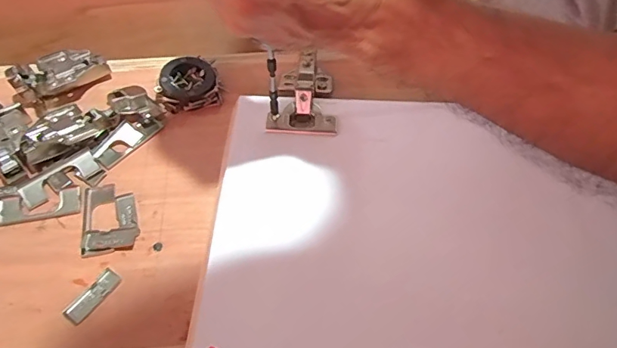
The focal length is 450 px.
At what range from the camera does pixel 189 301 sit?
32.1 cm

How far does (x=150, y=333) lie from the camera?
30.8 cm

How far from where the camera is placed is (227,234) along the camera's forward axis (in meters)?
0.33

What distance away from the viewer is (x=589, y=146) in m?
0.23

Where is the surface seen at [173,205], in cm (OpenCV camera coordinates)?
(-11.0, 2.6, 36.8)

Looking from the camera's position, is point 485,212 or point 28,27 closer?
point 485,212

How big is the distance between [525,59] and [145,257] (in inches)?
11.24

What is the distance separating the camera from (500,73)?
23.5 cm

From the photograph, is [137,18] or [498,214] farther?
[137,18]

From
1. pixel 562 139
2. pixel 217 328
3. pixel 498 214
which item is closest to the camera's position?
pixel 562 139

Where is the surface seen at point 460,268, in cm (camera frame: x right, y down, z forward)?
(10.4, 6.5, 31.0)

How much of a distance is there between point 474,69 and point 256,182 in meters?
0.19

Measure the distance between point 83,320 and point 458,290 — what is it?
25.7 centimetres

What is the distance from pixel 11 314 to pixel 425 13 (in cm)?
33.4

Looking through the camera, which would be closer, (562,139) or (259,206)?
(562,139)

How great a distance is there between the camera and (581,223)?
1.006ft

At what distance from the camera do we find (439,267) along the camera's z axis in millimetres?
312

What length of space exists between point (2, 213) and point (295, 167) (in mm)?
235

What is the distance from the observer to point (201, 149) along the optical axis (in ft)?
1.34

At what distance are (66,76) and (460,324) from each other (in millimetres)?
402

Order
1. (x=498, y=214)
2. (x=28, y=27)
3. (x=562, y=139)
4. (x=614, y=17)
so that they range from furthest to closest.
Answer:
(x=28, y=27) → (x=614, y=17) → (x=498, y=214) → (x=562, y=139)

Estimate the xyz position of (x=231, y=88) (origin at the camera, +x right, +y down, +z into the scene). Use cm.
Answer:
(-7.7, -8.5, 45.0)

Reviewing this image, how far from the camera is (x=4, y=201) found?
0.36m
